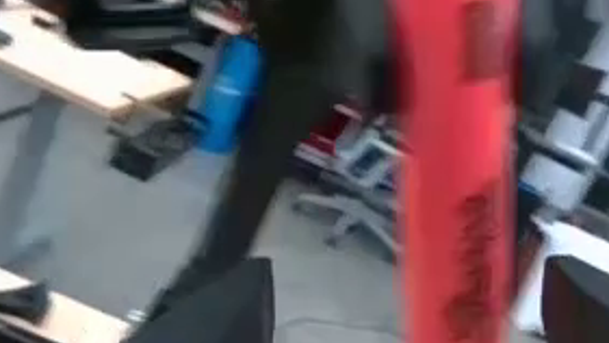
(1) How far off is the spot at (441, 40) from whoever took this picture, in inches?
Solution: 4.0 in.
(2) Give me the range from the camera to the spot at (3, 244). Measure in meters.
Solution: 2.340 m.
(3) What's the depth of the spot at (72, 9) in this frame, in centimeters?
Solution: 17.8 cm.
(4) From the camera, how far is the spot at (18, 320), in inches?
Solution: 29.3 in.
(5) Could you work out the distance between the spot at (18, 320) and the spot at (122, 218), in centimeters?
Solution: 241.4 cm.
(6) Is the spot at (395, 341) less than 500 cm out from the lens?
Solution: Yes.
